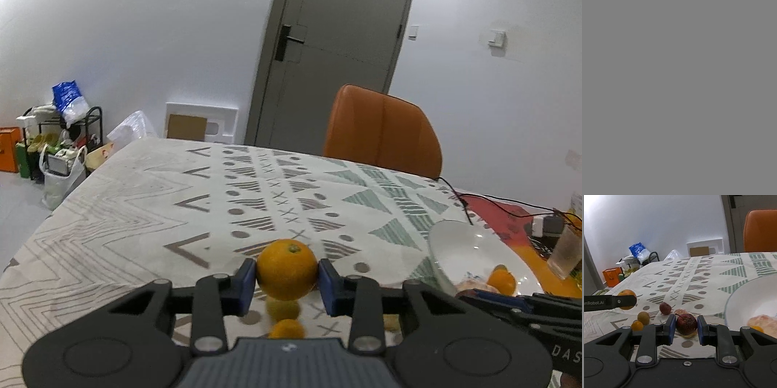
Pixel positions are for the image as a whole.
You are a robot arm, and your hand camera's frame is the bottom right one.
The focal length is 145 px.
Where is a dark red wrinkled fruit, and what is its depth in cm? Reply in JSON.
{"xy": [686, 324], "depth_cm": 11.8}
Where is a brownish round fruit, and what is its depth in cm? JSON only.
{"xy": [643, 316], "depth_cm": 26.4}
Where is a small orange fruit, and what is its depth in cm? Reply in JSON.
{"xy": [637, 326], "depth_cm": 24.5}
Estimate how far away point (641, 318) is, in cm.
26.2
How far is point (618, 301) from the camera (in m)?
0.18
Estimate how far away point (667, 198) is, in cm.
155.1
